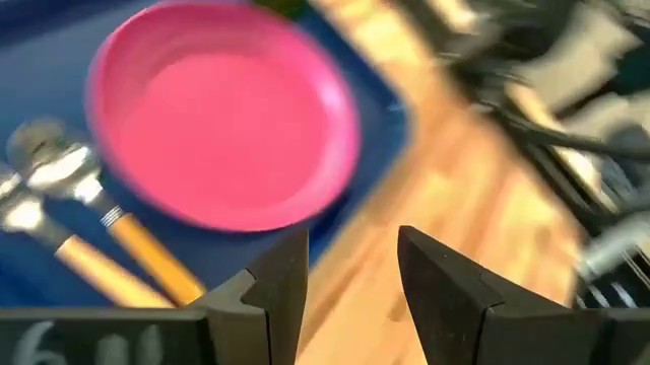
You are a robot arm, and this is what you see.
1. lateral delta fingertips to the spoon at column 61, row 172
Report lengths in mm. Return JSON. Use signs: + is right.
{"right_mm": -226}
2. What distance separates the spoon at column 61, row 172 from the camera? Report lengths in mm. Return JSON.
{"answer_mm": 263}
